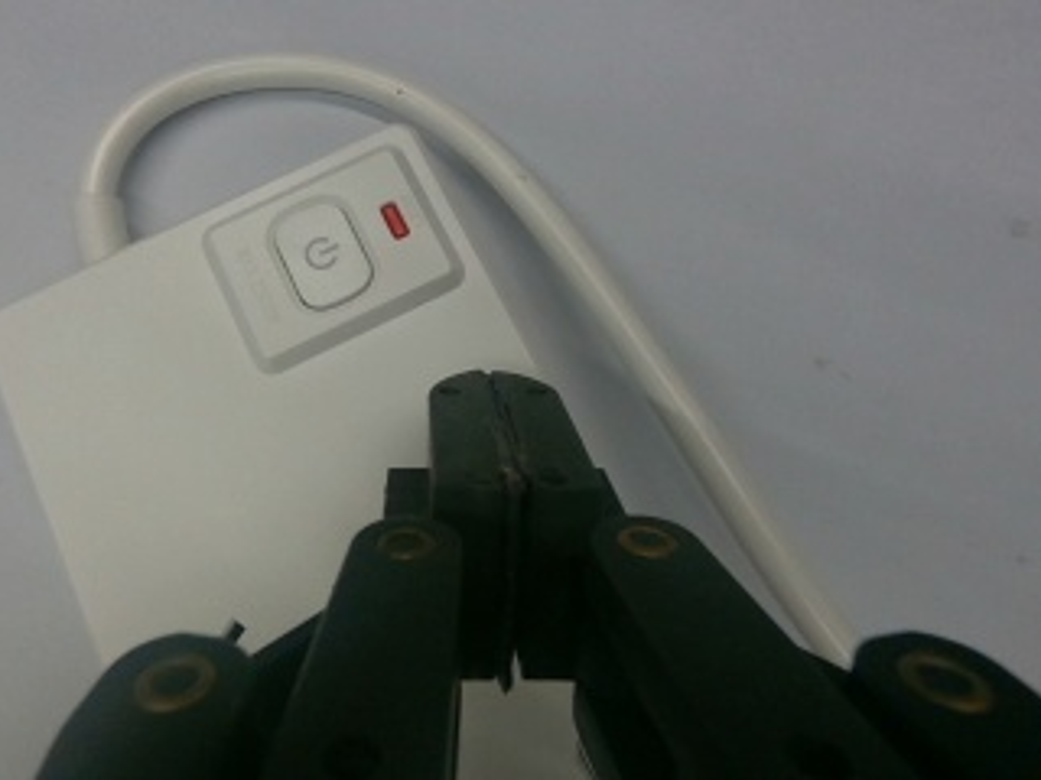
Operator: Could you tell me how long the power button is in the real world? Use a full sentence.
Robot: The span of the power button along its longest direction is 18 mm.
